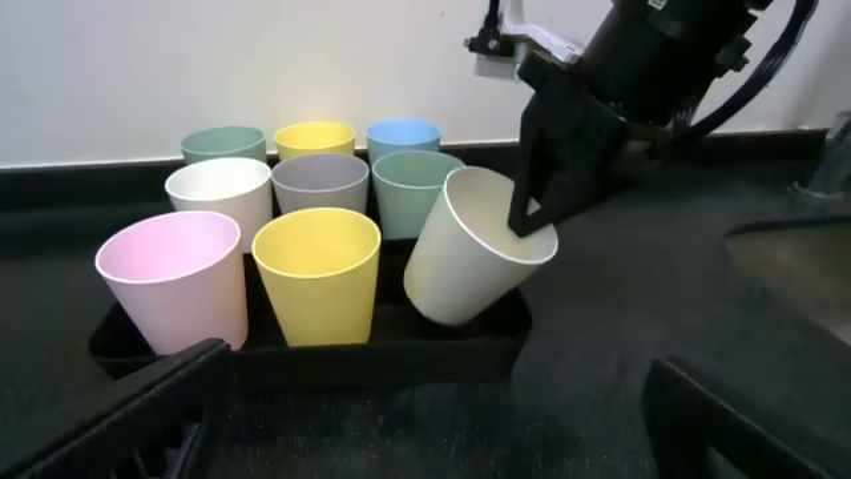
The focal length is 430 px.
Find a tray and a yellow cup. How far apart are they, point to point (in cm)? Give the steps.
Tray: at (333, 357), depth ≈ 25.8 cm
Yellow cup: at (317, 280), depth ≈ 22.9 cm
Gap across the image ≈ 4.9 cm
Depth gap = 25.8 - 22.9 = 2.9 cm
Straight-line distance = sqrt(gap across the image^2 + depth gap^2) = sqrt(4.9^2 + 2.9^2) = 5.7 cm
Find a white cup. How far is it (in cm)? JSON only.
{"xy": [459, 273], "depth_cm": 24.5}
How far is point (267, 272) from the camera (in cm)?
23.3
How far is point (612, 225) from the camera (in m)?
0.458
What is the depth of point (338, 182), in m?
0.382
